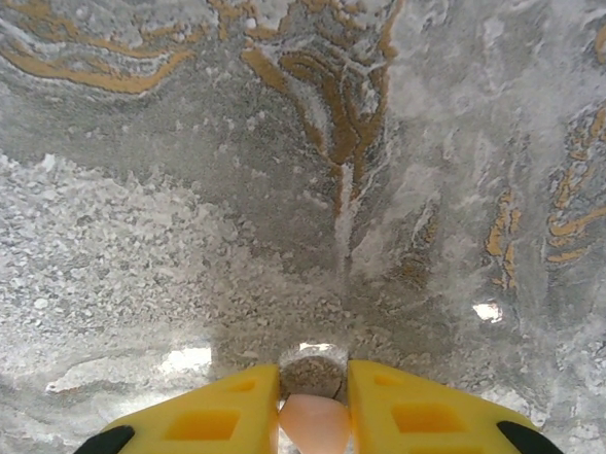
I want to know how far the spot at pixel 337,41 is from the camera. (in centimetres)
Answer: 7
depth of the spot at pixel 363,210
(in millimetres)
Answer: 80
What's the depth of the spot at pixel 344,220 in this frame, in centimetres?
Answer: 8
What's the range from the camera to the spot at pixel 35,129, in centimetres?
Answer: 8
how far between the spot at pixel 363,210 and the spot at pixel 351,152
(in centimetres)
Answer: 1
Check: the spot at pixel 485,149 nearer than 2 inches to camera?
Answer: No
